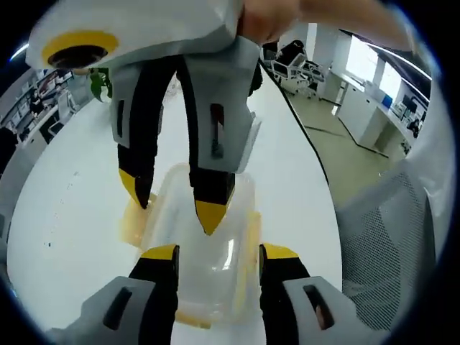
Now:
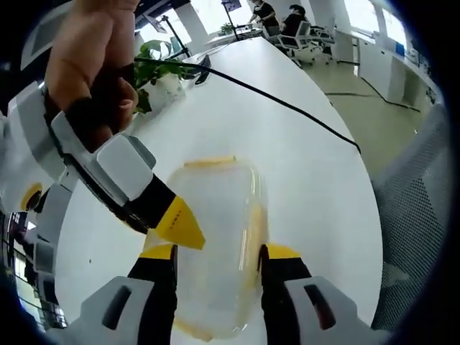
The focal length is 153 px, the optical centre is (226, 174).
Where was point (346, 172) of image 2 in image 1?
[315, 196]
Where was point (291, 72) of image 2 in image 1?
[281, 102]
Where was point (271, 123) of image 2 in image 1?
[257, 144]
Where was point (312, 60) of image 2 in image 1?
[295, 92]
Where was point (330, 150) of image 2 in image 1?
[304, 177]
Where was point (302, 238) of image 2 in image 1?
[278, 242]
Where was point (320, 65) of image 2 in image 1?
[302, 98]
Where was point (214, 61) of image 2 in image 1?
hidden
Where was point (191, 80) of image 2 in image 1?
hidden
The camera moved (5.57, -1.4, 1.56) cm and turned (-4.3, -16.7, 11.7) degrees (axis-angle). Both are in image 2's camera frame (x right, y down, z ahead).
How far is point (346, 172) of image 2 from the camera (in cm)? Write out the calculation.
Same point in image 1: (315, 196)
Lens distortion: too large to triangulate
Estimated depth ≈ 17.5 cm
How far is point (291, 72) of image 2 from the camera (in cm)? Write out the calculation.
Same point in image 1: (281, 102)
Lens distortion: too large to triangulate
Estimated depth ≈ 38.0 cm
